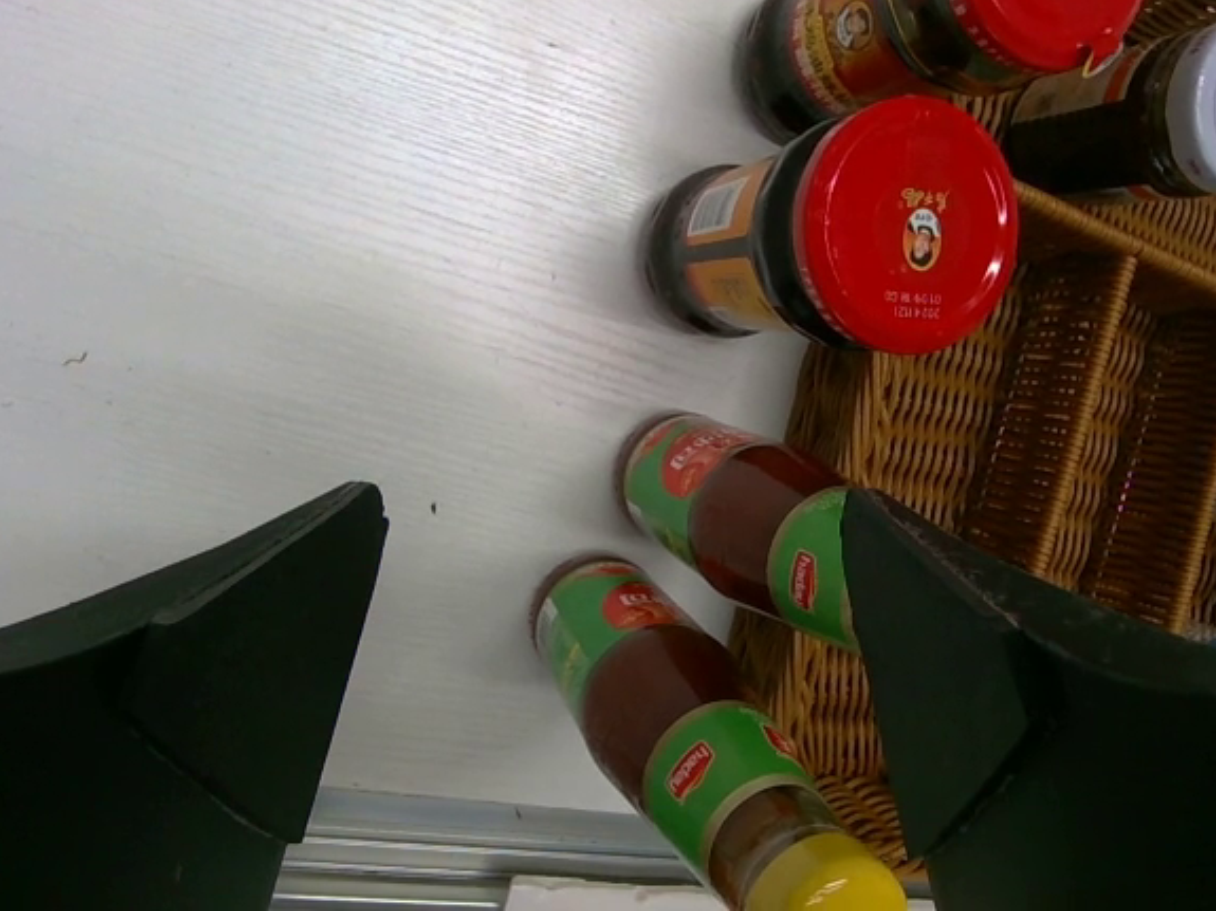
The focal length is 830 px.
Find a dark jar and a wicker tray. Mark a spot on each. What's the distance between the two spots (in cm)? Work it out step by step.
Dark jar: at (868, 235), depth: about 20.7 cm
Wicker tray: at (1064, 436), depth: about 33.9 cm
Difference in the image plane: about 13.0 cm
Depth difference = 33.9 - 20.7 = 13.2 cm
Straight-line distance = sqrt(difference in the image plane^2 + depth difference^2) = sqrt(13.0^2 + 13.2^2) = 18.5 cm
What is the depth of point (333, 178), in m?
0.290
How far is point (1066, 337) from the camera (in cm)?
35.6
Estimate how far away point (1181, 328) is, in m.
0.398
